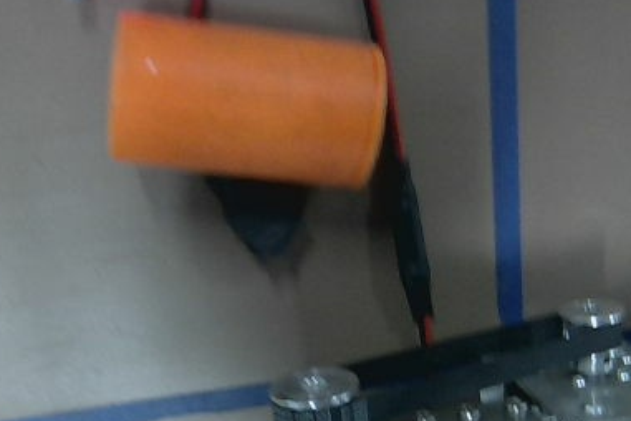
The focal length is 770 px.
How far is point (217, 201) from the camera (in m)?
0.278
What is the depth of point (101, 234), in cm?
27.9
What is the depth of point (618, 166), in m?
0.284
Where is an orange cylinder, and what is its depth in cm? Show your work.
Position in the image: (212, 98)
Opposite edges: (111, 85), (384, 121)
Span in the image = √((384 - 111)² + (121 - 85)²) = 275 px
Actual span ≈ 8.0 cm
Depth = focal length · actual span / span in the image = 770 · 8.0 / 275 = 22.4 cm
